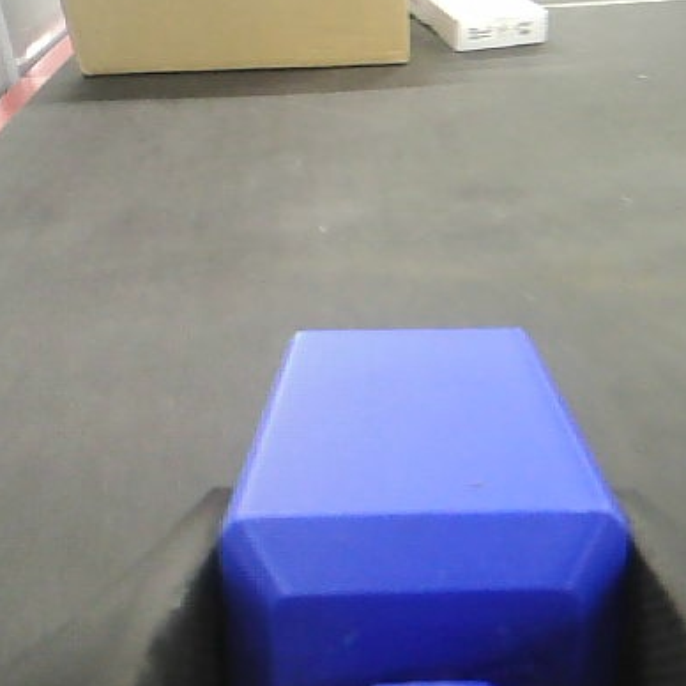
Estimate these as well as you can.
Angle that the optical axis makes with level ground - 32°
